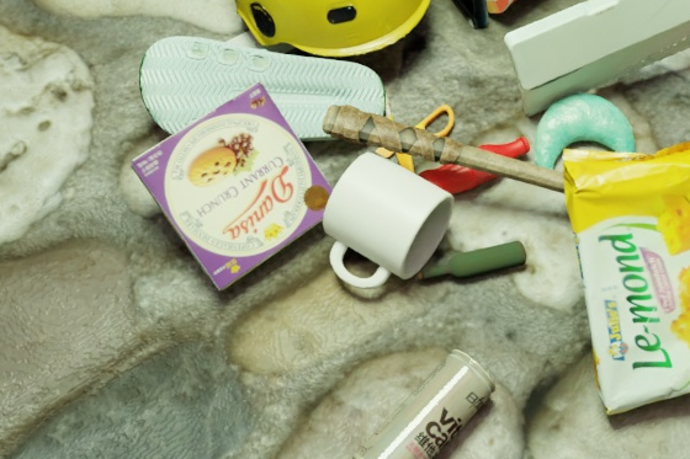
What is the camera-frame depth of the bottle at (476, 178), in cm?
113.2
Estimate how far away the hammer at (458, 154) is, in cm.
107.9
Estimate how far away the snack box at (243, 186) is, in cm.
107.8
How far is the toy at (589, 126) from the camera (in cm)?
115.8
